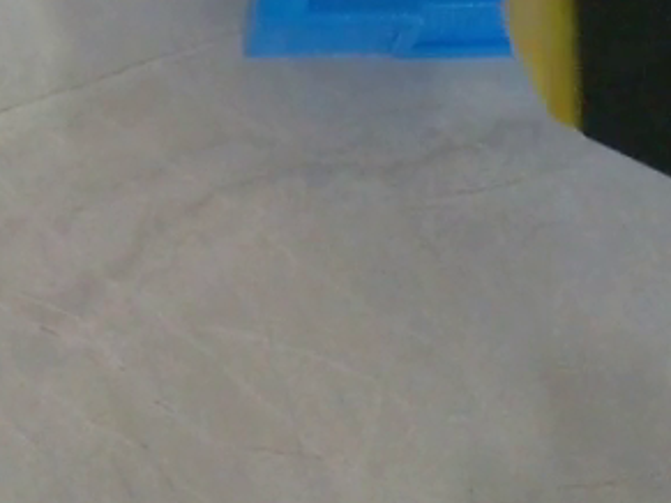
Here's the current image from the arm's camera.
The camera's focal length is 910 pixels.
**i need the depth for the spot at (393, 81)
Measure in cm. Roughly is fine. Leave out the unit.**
28

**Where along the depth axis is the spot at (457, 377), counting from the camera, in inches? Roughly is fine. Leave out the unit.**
11

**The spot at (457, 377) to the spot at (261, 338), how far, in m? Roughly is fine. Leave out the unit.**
0.06

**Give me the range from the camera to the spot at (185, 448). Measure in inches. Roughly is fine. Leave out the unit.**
10

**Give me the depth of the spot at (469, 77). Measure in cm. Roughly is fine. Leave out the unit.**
28

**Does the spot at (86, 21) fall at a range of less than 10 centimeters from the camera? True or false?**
False.

